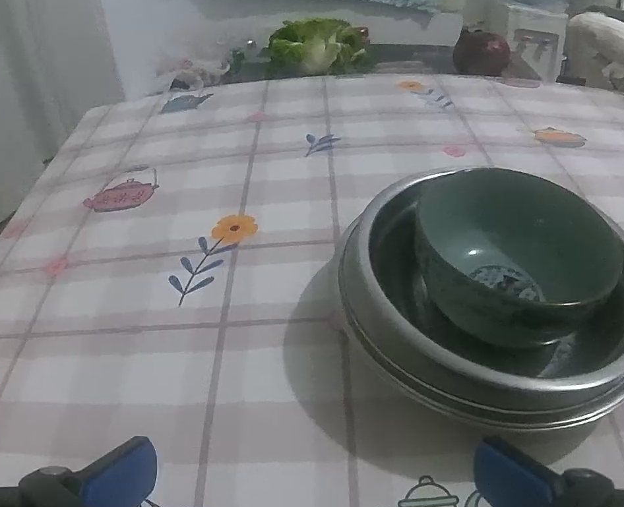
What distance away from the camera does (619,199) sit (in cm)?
38.6

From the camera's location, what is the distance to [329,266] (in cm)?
33.4

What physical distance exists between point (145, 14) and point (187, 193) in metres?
1.783

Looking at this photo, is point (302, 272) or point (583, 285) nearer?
point (583, 285)

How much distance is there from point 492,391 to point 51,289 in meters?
0.316

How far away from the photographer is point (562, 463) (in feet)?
0.683

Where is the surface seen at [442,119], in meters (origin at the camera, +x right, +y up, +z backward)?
(0.141, 0.149, -0.513)

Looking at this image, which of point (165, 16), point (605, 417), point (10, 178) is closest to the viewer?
point (605, 417)

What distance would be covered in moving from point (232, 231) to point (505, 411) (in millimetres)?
245

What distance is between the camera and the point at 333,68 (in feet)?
2.456

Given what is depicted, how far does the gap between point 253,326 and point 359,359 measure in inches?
2.71

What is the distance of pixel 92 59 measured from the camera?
157.9 centimetres

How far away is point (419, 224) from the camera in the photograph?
0.795 ft

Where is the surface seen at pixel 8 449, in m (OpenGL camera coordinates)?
(-0.177, -0.106, -0.229)

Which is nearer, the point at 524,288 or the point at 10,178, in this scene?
the point at 524,288

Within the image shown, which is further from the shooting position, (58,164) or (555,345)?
(58,164)

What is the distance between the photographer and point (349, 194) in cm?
40.0

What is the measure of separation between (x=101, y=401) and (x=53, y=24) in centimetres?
172.2

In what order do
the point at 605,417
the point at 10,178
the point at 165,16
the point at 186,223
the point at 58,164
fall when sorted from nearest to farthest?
the point at 605,417 → the point at 186,223 → the point at 58,164 → the point at 10,178 → the point at 165,16

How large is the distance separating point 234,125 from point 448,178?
1.040 ft

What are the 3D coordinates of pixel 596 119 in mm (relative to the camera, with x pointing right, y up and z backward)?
(350, 179, -526)

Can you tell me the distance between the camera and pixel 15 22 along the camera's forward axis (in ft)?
4.325

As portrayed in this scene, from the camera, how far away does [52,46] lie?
4.965 feet
